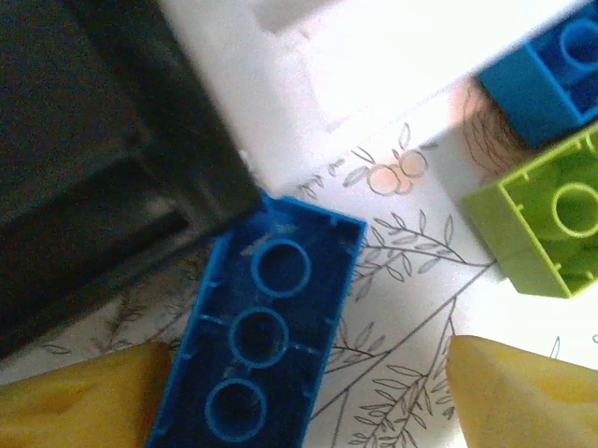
Is the blue lego at 266,336 positioned on the right or on the left of the white bin at 373,56, as seen in the image?
Answer:
left
Can you tell me which way the gripper should slide sideways to avoid the green lego at 551,219?
Answer:
left
The green lego at 551,219 stays where it is. Does the white bin at 373,56 need to move up or down in the image to get there?
Answer:
down
Ignoring left and right, is the green lego at 551,219 up or down from the blue lego at 266,336 in the picture?
Answer:
up
